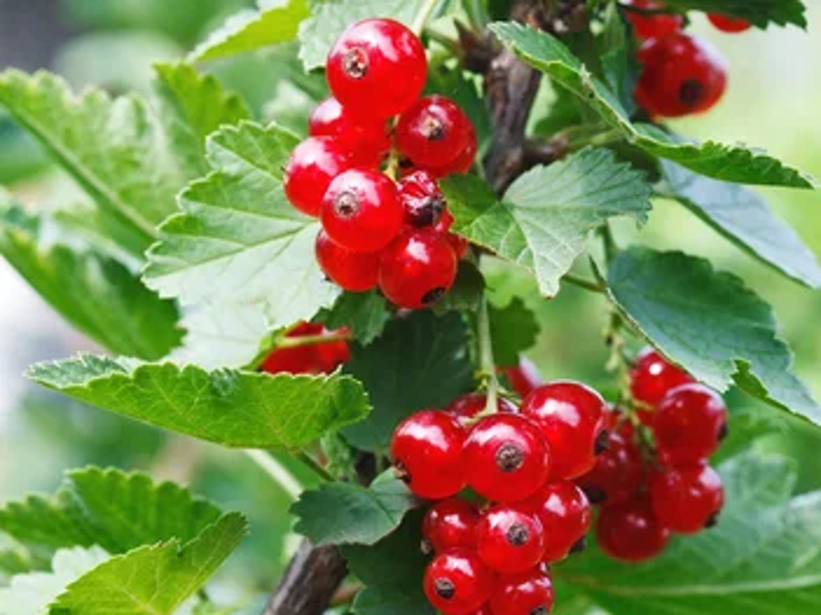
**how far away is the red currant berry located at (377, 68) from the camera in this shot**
approximately 233 mm

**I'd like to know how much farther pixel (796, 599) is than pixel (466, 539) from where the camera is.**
approximately 59 mm

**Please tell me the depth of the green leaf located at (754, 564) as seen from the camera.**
approximately 298 mm

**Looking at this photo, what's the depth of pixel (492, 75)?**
approximately 266 mm

